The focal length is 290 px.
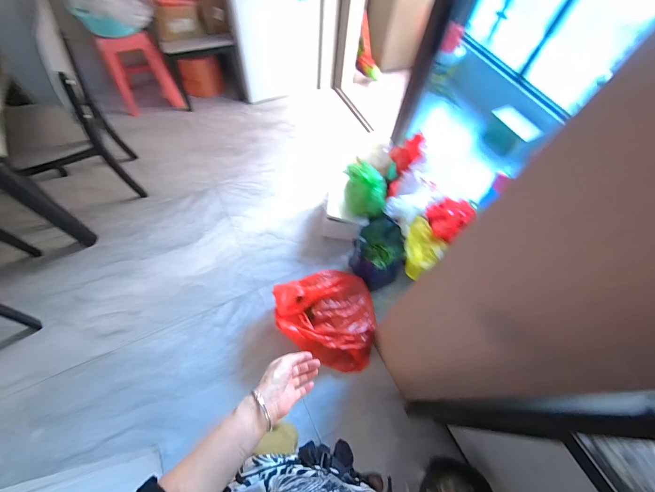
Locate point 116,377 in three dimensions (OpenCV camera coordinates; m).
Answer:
(-0.964, 0.599, 1.321)

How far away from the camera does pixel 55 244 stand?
161.9 cm

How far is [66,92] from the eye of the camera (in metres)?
1.153

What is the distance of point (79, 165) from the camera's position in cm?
169.3

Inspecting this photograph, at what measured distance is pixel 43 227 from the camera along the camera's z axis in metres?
1.546

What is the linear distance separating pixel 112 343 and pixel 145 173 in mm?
1064

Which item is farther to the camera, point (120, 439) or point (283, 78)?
point (283, 78)

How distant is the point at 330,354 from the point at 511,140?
76.29 inches

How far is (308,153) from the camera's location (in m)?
1.936

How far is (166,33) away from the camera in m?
1.692

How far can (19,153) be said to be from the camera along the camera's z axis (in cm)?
125.0

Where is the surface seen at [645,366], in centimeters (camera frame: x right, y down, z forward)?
(51.7, 19.5, 47.0)

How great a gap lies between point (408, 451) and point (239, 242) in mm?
1303

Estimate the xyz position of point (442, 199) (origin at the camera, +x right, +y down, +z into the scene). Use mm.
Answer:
(586, -238, 1471)

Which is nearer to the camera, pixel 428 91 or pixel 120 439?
pixel 120 439

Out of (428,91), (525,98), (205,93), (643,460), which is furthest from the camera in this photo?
(428,91)

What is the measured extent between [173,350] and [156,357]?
8.2cm

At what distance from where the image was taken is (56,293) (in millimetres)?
1407

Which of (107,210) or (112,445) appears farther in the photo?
(107,210)

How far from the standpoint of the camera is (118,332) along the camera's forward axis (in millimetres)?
1415

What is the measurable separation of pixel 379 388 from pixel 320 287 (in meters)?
0.553

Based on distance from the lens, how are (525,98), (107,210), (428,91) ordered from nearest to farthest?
(107,210) → (525,98) → (428,91)

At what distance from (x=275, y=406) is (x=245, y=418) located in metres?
0.045
